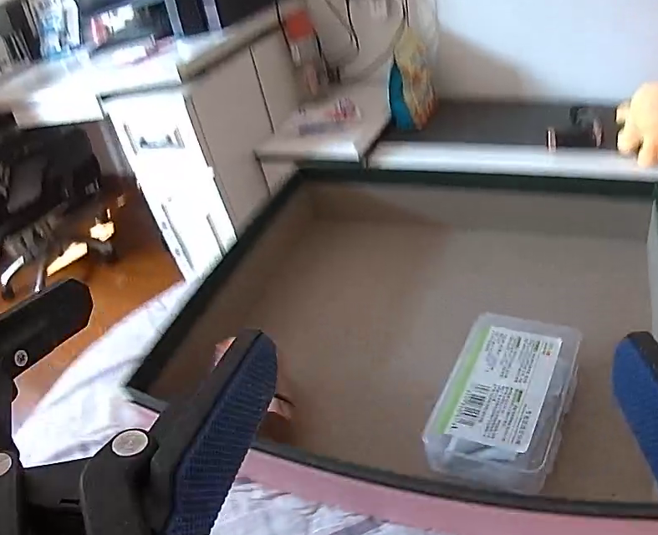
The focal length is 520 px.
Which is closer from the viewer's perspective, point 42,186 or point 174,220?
point 174,220

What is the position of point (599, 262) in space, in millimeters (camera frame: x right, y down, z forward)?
(186, 0, 322)

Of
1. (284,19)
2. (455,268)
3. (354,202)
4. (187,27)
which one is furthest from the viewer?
(284,19)

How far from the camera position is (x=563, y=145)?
1.005m

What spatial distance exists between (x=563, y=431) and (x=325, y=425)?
13.0 centimetres

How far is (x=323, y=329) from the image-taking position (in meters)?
0.342

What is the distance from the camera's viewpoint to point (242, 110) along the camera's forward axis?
1.218m

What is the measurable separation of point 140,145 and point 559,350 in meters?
1.191

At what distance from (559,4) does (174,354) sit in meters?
1.208

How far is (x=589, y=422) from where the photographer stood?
0.237 m

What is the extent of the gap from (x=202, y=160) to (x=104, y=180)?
4.659 ft

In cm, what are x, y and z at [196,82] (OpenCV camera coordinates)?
(-30.7, -39.3, 106.2)

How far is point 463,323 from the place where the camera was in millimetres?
316

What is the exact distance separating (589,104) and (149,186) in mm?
1171

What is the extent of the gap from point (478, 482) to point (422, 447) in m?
0.038

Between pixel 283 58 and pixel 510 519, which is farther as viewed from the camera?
pixel 283 58

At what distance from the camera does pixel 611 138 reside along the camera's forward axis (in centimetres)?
99.6

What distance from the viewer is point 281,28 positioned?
4.228ft

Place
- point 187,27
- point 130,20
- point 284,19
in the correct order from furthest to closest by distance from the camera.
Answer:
1. point 130,20
2. point 284,19
3. point 187,27

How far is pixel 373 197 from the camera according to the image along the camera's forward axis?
0.406m

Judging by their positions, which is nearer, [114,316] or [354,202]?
[354,202]

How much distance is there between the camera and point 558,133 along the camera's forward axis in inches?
39.82

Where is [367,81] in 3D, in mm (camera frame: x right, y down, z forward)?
(98, -526, 1397)
